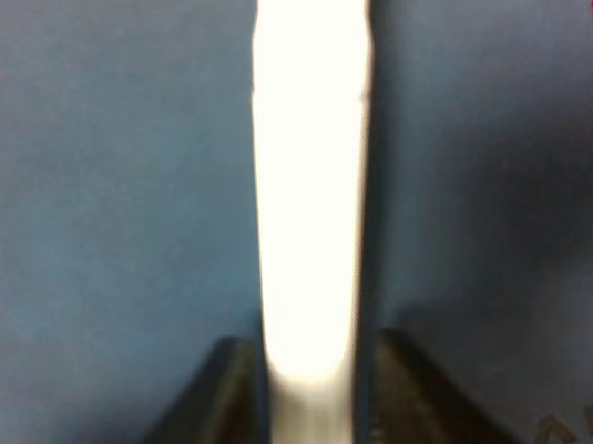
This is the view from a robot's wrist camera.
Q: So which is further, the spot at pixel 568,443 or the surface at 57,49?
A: spot at pixel 568,443
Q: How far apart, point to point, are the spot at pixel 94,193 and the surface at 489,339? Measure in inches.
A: 3.4
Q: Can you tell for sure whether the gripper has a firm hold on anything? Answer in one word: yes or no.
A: No
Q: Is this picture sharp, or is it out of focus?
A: It's quite blurry, with soft edges nearly everywhere.
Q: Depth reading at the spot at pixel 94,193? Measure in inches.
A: 5.2
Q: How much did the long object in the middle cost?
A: I can't tell its price from a photo.
